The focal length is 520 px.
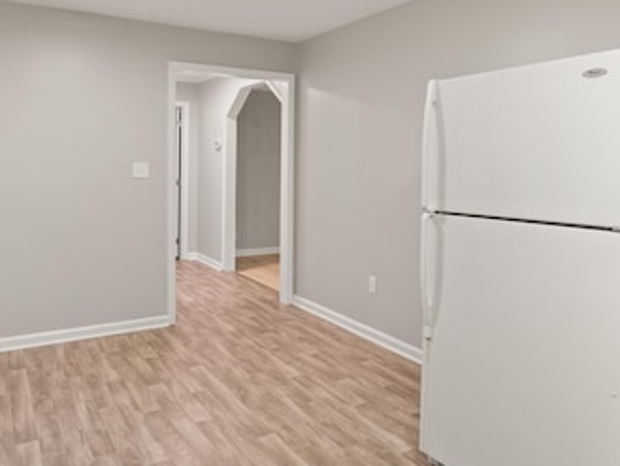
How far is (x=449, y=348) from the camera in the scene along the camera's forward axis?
225cm

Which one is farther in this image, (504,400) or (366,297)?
(366,297)

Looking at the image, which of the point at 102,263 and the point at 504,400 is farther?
the point at 102,263

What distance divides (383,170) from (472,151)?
5.61 ft

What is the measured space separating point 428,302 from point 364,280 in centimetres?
179

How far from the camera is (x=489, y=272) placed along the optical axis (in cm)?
206

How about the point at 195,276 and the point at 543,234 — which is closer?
the point at 543,234

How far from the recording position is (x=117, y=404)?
2.97 m

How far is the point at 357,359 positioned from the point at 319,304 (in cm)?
106

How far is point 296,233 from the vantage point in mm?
4892

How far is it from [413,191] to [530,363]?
5.78ft

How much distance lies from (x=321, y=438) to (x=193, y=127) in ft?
17.2

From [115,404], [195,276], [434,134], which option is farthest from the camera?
[195,276]

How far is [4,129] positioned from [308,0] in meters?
2.30

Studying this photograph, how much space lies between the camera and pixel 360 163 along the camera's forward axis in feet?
13.1

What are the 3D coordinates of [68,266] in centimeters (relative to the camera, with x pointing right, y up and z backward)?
(-179, -23, -392)

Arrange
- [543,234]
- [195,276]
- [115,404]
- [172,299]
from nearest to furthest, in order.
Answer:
[543,234]
[115,404]
[172,299]
[195,276]

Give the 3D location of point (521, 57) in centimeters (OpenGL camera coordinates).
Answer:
(116, 97, -276)

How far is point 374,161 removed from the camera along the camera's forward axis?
3864mm

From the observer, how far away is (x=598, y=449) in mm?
1779

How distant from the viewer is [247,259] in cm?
728

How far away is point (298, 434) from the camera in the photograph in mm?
2674

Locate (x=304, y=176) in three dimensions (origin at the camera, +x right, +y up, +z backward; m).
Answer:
(-0.05, 0.54, -4.75)
